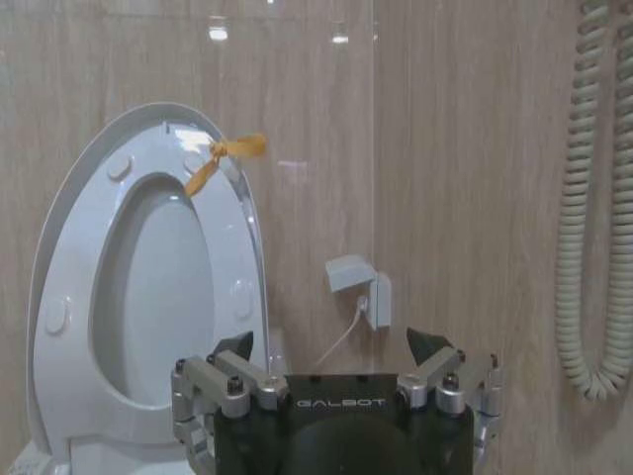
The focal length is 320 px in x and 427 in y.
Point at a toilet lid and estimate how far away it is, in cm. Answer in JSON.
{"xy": [148, 272], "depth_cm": 59.5}
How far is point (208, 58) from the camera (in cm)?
83.2
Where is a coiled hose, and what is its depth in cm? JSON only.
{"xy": [600, 383], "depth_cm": 26.3}
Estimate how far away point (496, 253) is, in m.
0.398
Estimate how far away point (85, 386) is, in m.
0.513
